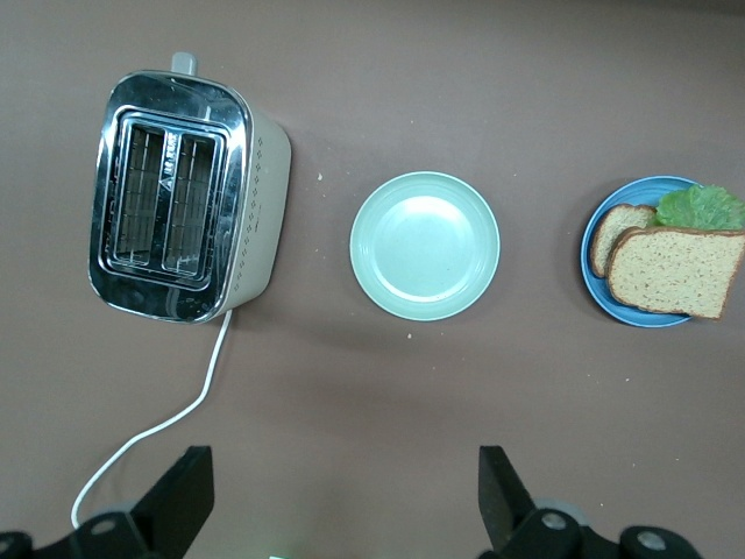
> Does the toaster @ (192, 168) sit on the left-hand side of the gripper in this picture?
yes
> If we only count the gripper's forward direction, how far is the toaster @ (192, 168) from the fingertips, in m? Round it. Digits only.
0.33
